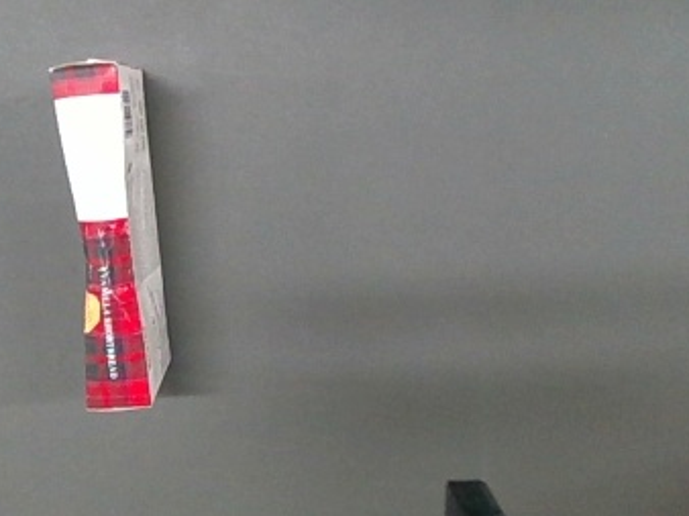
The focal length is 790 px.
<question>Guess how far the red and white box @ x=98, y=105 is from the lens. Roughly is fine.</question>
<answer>443 mm from the camera.</answer>
